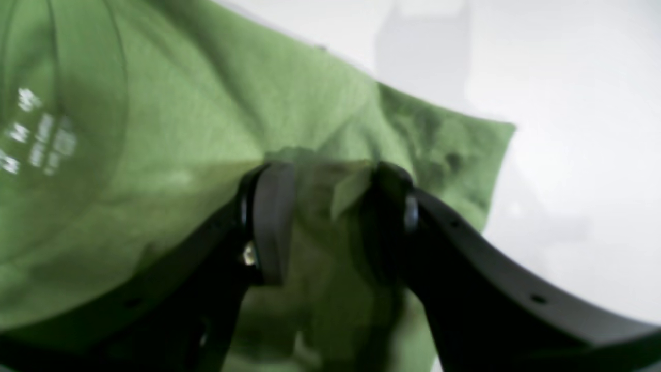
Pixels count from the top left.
Input: What's the camera's distance to the spot at (x=440, y=155)? Measure in cm.
Output: 10.8 cm
Input: Need to know the nearer one: the spot at (x=151, y=152) or the spot at (x=182, y=256).
Output: the spot at (x=182, y=256)
Input: Let me know the depth of the spot at (x=554, y=158). Measure in cm.
Output: 11.8 cm
Input: Estimate depth: the spot at (x=569, y=234). Measure in cm.
Output: 12.2 cm
Input: how about the spot at (x=634, y=21), is it farther than 23 cm from the camera
True or false?
Output: false
Input: The spot at (x=247, y=126) is how far from the camera? Measure in cm.
Output: 10.9 cm
Input: Tell me how far it is between the spot at (x=634, y=21) and the spot at (x=569, y=234). Measure in cm.
Output: 8.8 cm
